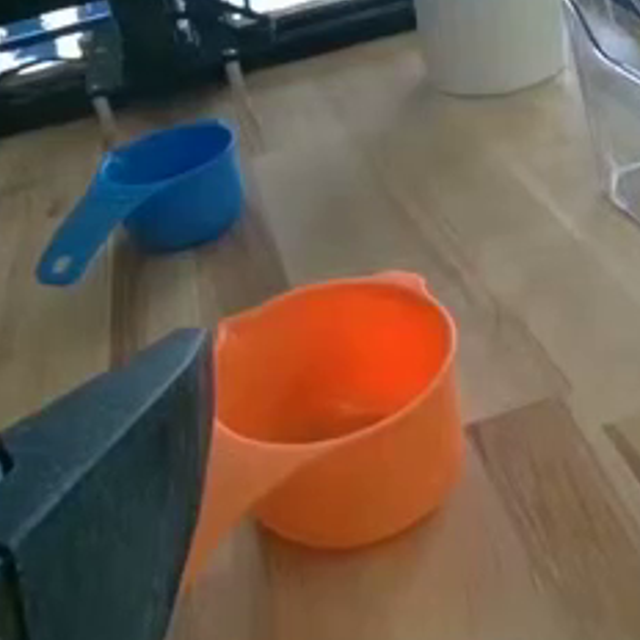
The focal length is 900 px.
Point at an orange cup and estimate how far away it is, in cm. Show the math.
Location: (337, 398)
Endpoints: (289, 291), (341, 551)
Size in pixels = √((341 − 289)² + (551 − 291)²) = 265 px
Real size ≈ 8.9 cm
Depth = focal length × real size / size in pixels = 900 × 8.9 / 265 = 30.2 cm
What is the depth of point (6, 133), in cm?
71.8
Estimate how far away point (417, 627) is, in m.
0.257
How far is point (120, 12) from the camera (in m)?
0.693
